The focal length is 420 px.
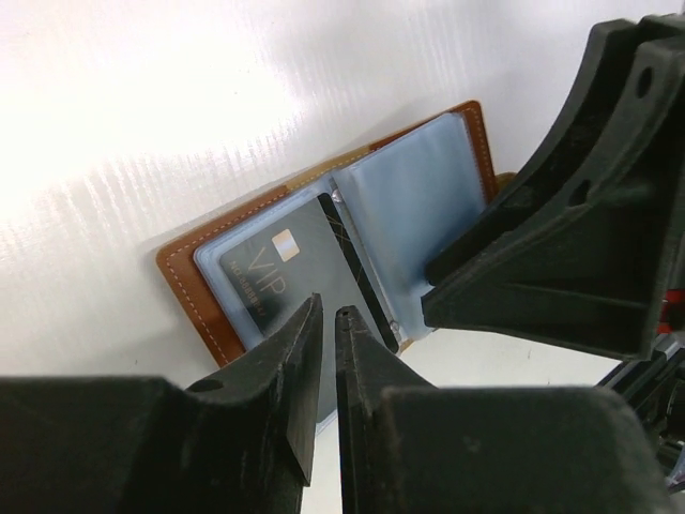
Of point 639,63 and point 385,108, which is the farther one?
point 385,108

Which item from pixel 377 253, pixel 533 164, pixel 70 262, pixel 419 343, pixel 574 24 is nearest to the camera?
pixel 70 262

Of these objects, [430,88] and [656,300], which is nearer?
[656,300]

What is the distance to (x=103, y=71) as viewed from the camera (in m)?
0.14

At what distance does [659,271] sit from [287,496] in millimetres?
124

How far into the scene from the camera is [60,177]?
134mm

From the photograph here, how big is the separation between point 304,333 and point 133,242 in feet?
0.25

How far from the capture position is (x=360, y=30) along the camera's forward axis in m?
0.18

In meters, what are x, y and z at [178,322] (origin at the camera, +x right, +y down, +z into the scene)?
(-0.064, 0.023, 0.159)

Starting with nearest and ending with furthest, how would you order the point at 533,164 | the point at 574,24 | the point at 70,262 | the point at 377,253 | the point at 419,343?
the point at 70,262, the point at 533,164, the point at 377,253, the point at 419,343, the point at 574,24

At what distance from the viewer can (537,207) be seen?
16.9cm

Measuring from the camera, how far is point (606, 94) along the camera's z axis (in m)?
0.14

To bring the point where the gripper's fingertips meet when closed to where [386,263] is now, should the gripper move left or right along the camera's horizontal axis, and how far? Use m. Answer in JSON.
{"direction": "right", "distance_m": 0.025}

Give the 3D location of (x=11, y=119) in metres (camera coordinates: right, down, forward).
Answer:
(-0.102, -0.043, 0.126)

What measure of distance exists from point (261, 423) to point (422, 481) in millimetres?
37

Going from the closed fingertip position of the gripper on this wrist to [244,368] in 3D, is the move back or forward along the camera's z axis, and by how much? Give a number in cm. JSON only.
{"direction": "back", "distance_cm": 6.2}

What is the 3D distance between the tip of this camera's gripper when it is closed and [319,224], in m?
0.04

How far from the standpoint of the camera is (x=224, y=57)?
0.15 meters

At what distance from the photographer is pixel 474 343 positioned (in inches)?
9.80

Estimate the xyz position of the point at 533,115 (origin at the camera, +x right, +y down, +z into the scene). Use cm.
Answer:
(11.2, -8.8, 24.9)

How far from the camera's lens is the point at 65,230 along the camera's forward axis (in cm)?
13.7

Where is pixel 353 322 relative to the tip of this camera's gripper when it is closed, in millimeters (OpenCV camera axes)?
(9, -1, -30)

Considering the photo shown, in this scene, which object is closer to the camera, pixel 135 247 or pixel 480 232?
pixel 135 247

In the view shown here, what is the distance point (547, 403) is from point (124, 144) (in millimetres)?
152

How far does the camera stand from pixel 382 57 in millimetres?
190

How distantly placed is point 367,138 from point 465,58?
0.246 feet

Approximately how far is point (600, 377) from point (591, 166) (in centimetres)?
27.5
